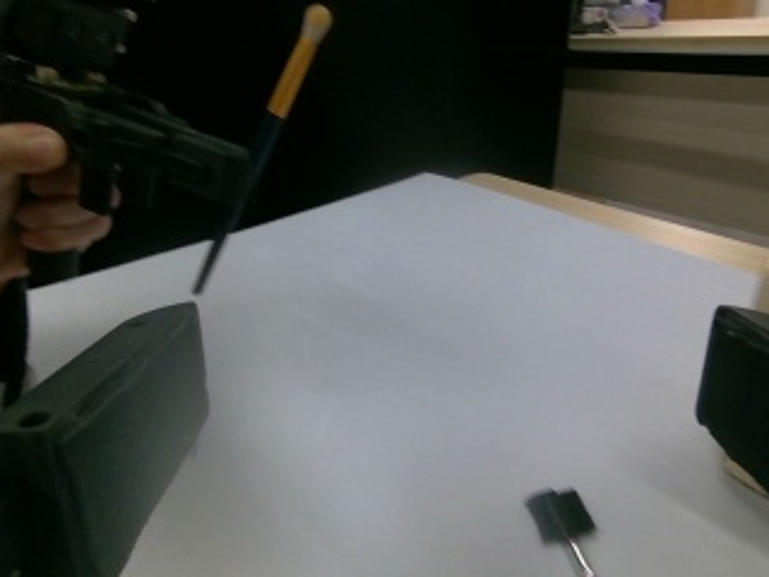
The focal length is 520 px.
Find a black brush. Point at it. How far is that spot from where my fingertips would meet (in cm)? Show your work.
Where the fingertips would meet: pixel (444, 317), depth ≈ 11.2 cm
Black brush: pixel (558, 510), depth ≈ 24.0 cm
Forward = object depth - fingertip depth = 24.0 - 11.2 = 12.8 cm
Right of the fingertips ≈ 6.3 cm
Down from the fingertips ≈ 9.7 cm
Total distance = √(forward² + right² + down²) = √(12.8² + 6.3² + 9.7²) = 17.3 cm
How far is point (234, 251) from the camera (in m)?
0.544
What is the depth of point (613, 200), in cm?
171.1
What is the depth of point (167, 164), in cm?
23.7
